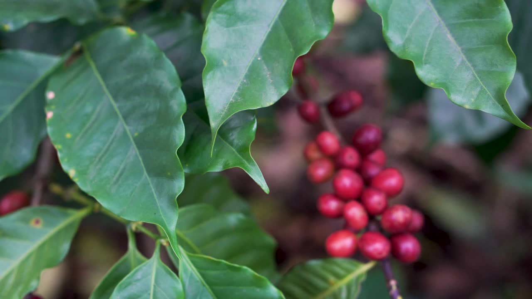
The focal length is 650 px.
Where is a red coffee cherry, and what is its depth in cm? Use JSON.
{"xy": [345, 103], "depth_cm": 33.8}
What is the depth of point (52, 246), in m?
0.292
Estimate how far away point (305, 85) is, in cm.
37.8
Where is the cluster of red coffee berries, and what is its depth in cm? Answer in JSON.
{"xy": [358, 185], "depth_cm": 31.4}
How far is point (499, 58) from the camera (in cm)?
24.3
